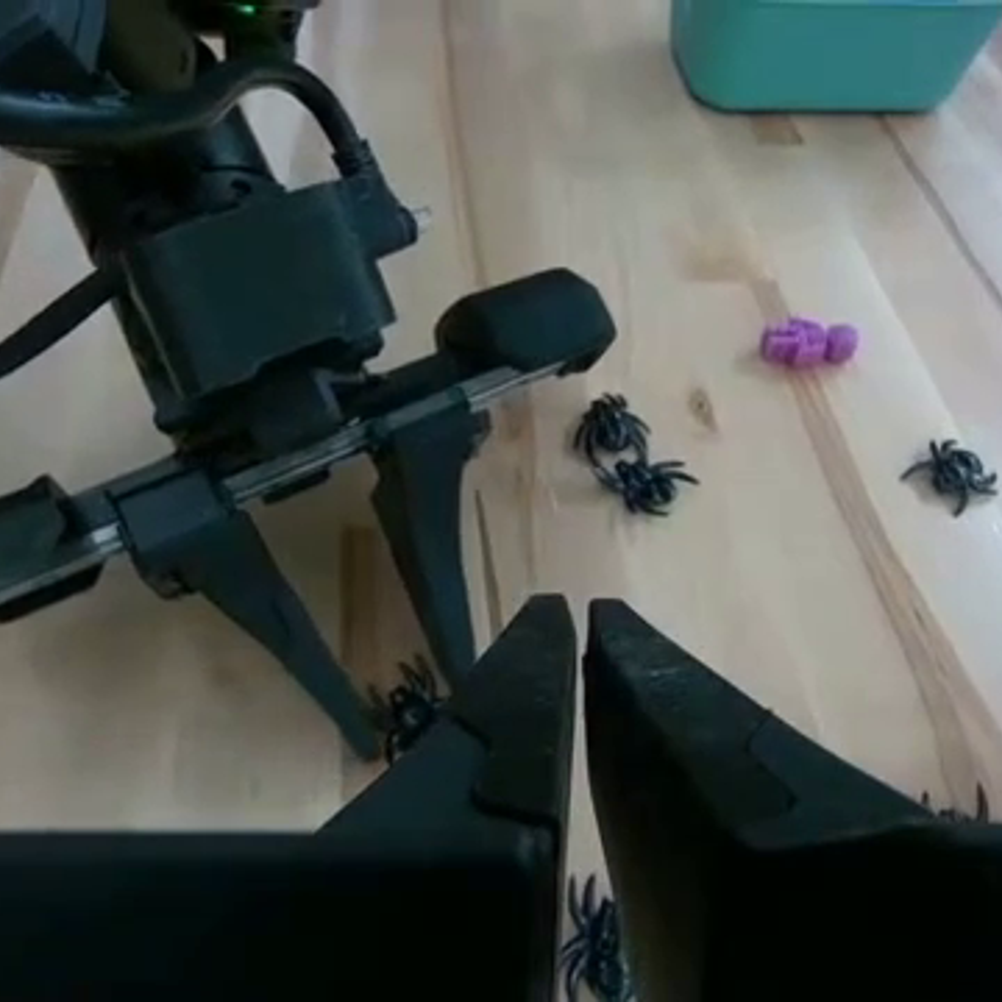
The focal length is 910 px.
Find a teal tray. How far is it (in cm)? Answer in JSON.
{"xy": [769, 54], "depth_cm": 41.1}
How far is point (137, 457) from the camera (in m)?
0.296
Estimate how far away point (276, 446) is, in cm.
22.7
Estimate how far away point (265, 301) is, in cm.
18.2
